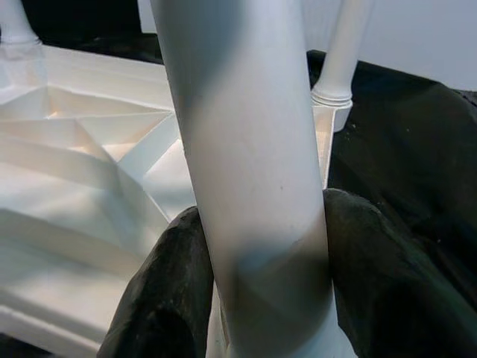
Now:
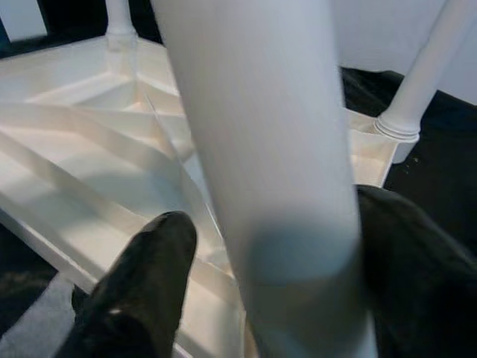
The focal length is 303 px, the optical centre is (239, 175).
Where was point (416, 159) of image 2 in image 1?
[354, 125]
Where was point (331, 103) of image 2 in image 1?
moved
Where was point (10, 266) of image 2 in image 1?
out of view
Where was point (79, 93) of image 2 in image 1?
out of view
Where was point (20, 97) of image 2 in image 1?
out of view
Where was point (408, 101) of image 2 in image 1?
[337, 68]
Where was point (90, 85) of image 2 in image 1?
out of view
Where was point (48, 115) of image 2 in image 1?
out of view
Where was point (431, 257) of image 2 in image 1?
on the gripper
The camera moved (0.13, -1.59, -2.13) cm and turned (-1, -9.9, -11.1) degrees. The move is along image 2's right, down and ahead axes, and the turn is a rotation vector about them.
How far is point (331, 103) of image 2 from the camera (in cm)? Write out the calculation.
Match in image 1: it moved, so can't triangulate
Estimated depth ≈ 6.5 cm
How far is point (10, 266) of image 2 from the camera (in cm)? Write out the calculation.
Match in image 1: out of view, so can't triangulate
Estimated depth ≈ 20.2 cm
